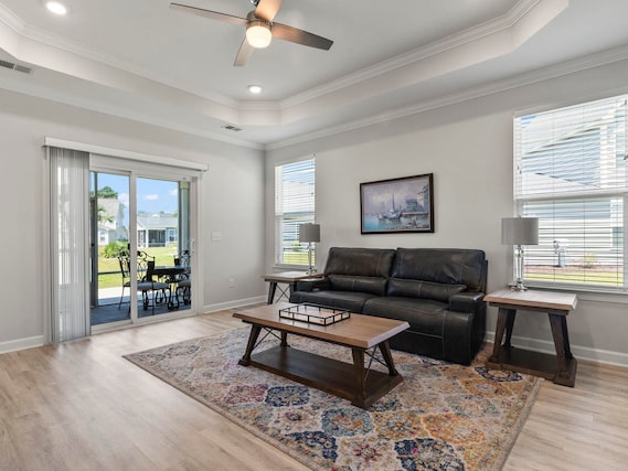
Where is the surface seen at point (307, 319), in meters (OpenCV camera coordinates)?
(-0.06, 0.69, 2.88)

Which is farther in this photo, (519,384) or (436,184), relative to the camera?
(436,184)

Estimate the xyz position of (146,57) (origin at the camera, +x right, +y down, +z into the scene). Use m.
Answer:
(-1.78, -1.88, 3.65)

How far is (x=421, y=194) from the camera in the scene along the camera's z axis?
441 cm

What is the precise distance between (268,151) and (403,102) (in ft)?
8.71

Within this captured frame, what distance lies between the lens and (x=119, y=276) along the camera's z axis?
479cm

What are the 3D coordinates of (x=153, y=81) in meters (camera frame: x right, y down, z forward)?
(-1.88, -1.81, 4.04)

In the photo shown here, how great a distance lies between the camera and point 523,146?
12.3 feet

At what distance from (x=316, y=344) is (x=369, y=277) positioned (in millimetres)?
1171

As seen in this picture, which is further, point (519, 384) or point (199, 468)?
point (519, 384)

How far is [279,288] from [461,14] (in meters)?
4.30

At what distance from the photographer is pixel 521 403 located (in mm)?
2494

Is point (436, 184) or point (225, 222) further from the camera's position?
point (225, 222)

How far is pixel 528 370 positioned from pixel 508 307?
1.73ft

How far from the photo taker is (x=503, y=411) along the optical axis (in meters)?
2.37

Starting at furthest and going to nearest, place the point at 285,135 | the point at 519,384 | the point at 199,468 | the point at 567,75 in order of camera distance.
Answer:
the point at 285,135, the point at 567,75, the point at 519,384, the point at 199,468

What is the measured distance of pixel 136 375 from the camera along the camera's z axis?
293 centimetres

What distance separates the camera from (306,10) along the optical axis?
298 cm

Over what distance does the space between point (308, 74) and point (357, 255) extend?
2.33 meters

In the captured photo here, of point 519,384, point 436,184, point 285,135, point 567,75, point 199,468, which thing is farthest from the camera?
point 285,135

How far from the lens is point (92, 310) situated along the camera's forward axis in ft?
15.6

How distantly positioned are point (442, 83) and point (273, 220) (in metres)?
3.39

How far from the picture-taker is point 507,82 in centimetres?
376
